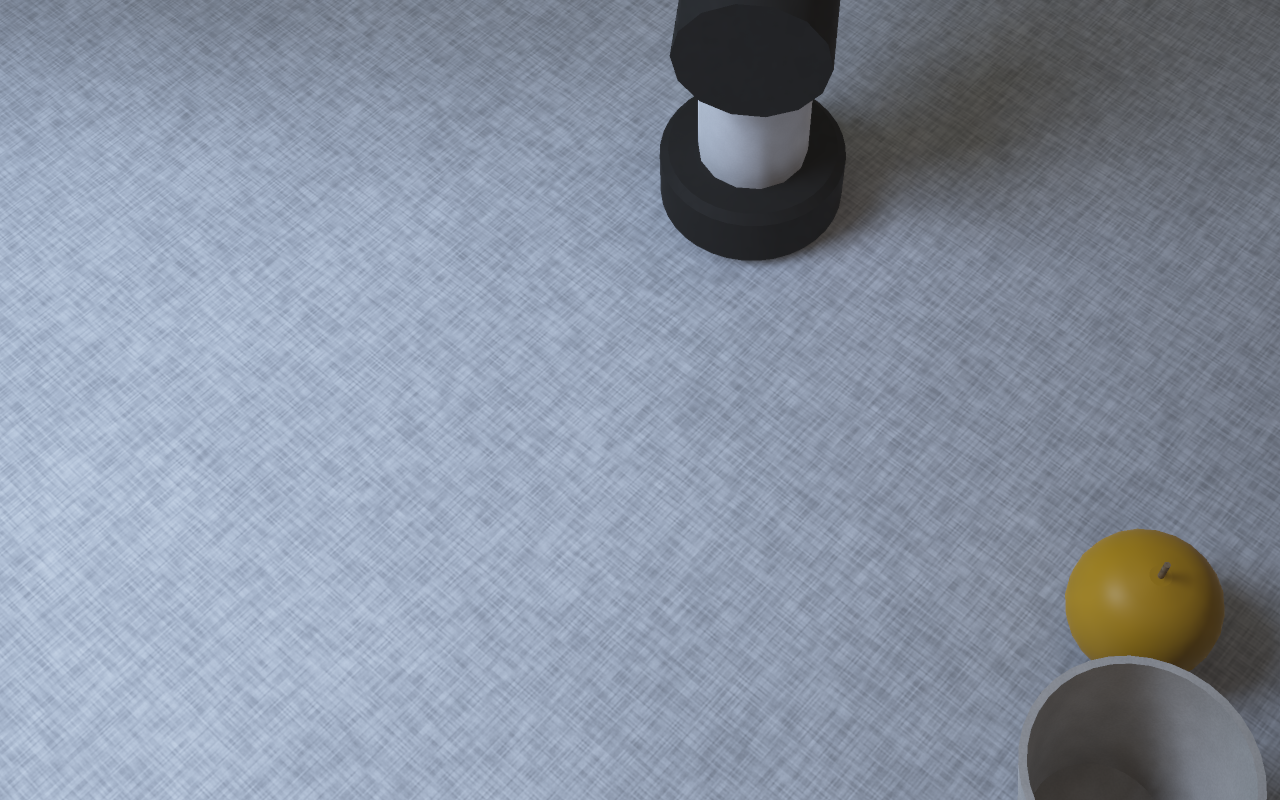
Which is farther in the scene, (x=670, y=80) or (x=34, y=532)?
(x=670, y=80)

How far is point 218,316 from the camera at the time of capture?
765mm

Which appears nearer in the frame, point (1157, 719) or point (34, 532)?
point (1157, 719)

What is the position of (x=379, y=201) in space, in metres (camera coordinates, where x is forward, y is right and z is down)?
(0.797, -0.127, -0.097)

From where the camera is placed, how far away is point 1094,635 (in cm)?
63.2

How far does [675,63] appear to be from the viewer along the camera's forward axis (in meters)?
0.669

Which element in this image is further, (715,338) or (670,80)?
(670,80)

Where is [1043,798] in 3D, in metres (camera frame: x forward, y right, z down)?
(0.634, 0.156, 0.154)

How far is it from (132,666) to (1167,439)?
45.2 cm

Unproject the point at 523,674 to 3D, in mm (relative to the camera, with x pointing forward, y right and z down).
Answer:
(670, -48, 112)

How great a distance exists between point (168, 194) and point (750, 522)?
33.3 centimetres

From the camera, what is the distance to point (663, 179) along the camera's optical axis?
0.766m

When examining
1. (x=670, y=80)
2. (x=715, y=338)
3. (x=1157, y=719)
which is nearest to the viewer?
(x=1157, y=719)

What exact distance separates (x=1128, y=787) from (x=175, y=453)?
1.398ft

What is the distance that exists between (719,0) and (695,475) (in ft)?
0.668

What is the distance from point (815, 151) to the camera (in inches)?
29.91

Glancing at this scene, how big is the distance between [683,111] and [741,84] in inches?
4.04

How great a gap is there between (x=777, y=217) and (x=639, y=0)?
0.182 metres

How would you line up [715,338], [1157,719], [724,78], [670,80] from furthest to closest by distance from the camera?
1. [670,80]
2. [715,338]
3. [724,78]
4. [1157,719]

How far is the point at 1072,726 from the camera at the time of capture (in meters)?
0.614

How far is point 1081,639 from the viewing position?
2.104ft

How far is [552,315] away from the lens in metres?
0.760

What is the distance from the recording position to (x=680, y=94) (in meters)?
0.825
